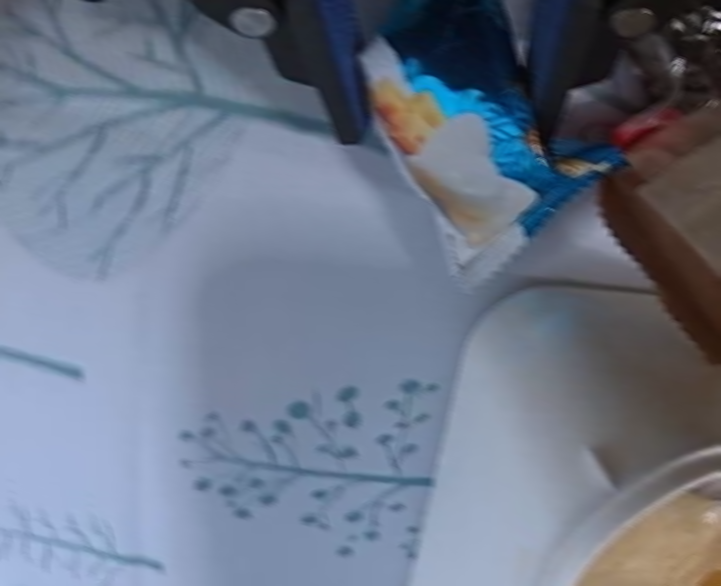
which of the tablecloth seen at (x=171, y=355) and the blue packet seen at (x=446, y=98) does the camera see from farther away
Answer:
the tablecloth
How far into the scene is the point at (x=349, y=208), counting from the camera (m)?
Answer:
0.138 meters
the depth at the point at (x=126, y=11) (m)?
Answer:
0.113 meters
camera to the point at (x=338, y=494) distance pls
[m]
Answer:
0.176 meters
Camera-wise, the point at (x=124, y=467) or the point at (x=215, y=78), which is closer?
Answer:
the point at (x=215, y=78)
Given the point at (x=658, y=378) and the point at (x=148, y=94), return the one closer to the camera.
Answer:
the point at (x=658, y=378)
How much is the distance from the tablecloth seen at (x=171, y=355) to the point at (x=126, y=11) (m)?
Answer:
0.090 meters
